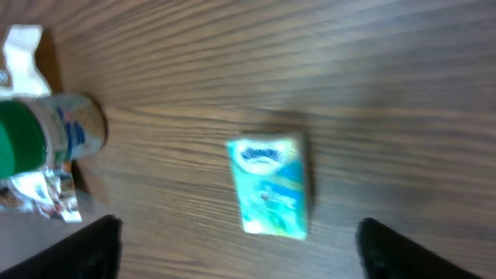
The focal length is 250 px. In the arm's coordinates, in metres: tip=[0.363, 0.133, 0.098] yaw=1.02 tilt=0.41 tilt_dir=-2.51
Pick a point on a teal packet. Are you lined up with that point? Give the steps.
Teal packet: at (266, 156)
Going straight down, the gripper lands at: (290, 163)
Error right in the image ≈ -0.017 m
Error up in the image ≈ 0.003 m
Image right, in the arm's axes = (cos(yaw), sin(yaw)) = (cos(1.02), sin(1.02)) = (0.523, 0.852)
Image up, in the arm's axes = (-sin(yaw), cos(yaw)) = (-0.852, 0.523)
Move = error right × image right + error up × image up = -0.017 × (0.523, 0.852) + 0.003 × (-0.852, 0.523) = (-0.011, -0.013) m
New position = tip + move = (0.363, 0.133) + (-0.011, -0.013) = (0.352, 0.120) m
Length of the move = √((-0.011)² + (-0.013)²) = 0.017 m
Lined up (within 0.02 m)? 0.017 < 0.02, so yes
